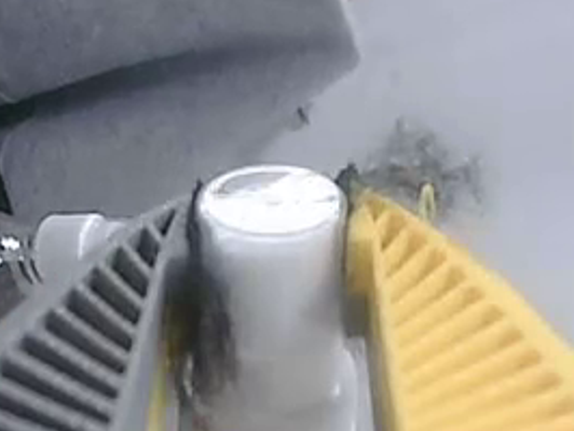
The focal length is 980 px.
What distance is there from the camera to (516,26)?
1983 millimetres

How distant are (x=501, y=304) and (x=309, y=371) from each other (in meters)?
0.031

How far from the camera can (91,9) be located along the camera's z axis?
689mm

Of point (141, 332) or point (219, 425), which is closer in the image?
point (141, 332)

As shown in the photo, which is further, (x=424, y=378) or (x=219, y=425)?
(x=219, y=425)

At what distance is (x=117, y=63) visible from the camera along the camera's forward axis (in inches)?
28.40

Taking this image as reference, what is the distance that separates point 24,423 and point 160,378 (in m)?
0.020

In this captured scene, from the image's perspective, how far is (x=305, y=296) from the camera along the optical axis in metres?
0.123

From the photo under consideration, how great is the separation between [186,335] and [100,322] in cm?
2.0

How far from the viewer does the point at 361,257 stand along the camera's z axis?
0.122 m

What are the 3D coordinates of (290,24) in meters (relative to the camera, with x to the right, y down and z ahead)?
(0.002, -0.145, 0.737)

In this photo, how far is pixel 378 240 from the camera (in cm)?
12.4

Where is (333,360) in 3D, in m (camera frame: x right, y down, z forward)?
(0.006, 0.018, 0.129)

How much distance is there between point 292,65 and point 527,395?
682 millimetres

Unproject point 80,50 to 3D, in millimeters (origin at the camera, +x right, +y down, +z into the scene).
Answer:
(-148, -118, 705)

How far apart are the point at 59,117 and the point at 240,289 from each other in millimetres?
662

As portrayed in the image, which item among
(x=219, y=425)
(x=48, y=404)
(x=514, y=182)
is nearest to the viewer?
(x=48, y=404)

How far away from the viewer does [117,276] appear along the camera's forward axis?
11.8 centimetres

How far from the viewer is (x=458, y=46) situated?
1980mm

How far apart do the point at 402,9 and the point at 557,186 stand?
54.8cm

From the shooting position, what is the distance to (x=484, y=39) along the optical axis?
6.496ft

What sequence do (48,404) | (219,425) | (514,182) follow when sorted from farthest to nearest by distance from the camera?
(514,182) → (219,425) → (48,404)
